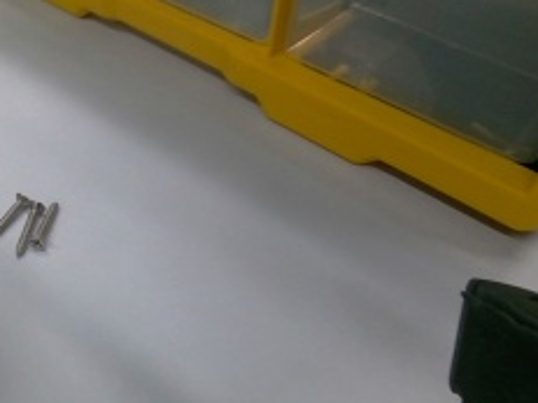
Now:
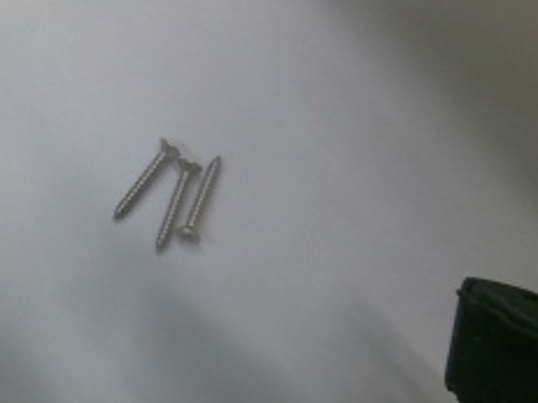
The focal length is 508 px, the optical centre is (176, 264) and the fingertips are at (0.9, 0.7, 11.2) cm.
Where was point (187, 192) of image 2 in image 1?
[35, 222]
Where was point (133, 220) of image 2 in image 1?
[0, 242]
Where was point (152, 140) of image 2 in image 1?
[10, 194]
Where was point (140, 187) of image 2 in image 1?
[4, 223]
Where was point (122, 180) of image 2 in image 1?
out of view
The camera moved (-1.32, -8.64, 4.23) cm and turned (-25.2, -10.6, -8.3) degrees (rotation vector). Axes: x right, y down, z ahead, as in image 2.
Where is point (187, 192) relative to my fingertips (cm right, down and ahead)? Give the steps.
Match in image 1: (35, 222)
Lens distortion: small
Corrected for the turn = (35, 222) rotated by (25.2, 10.6, 8.3) degrees = (146, -39)
Parallax in y = -39 - 192 = -231 px
Pixels from centre = -39 - 264 = -303 px
Depth = (focal length * move down - pixels from centre * move ahead) / parallax = (508 * (-8.64) - (-303) * 4.23) / (-231) = (-4389.12 - (-1281.69)) / (-231) = -3107.43 / (-231) = 13.5 cm
Right of the camera = (x - centre x) * depth / focal length = (187 - 176) * 13.5 / 508 = 0.3 cm
Down from the camera = (y - centre y) * depth / focal length = (192 - 264) * 13.5 / 508 = -1.9 cm
Offset = (right, down, depth) - fingertips = (0.3, -1.9, 13.5) - (0.9, 0.7, 11.2) = (-0.6, -2.6, 2.3) cm
If I closed now, would that point be between the fingertips? no
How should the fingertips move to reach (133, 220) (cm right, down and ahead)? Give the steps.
Match in image 1: (0, 242)
Lens distortion: small
Corrected for the turn = (0, 242) rotated by (25.2, 10.6, 8.3) degrees = (107, -17)
Parallax in y = -17 - 220 = -237 px
Pixels from centre = -17 - 264 = -281 px
Depth = (focal length * move down - pixels from centre * move ahead) / parallax = (508 * (-8.64) - (-281) * 4.23) / (-237) = (-4389.12 - (-1188.63)) / (-237) = -3200.49 / (-237) = 13.5 cm
Right of the camera = (x - centre x) * depth / focal length = (133 - 176) * 13.5 / 508 = -1.1 cm
Down from the camera = (y - centre y) * depth / focal length = (220 - 264) * 13.5 / 508 = -1.2 cm
Offset = (right, down, depth) - fingertips = (-1.1, -1.2, 13.5) - (0.9, 0.7, 11.2) = (-2.0, -1.9, 2.3) cm
If I closed now, would that point be between the fingertips? no
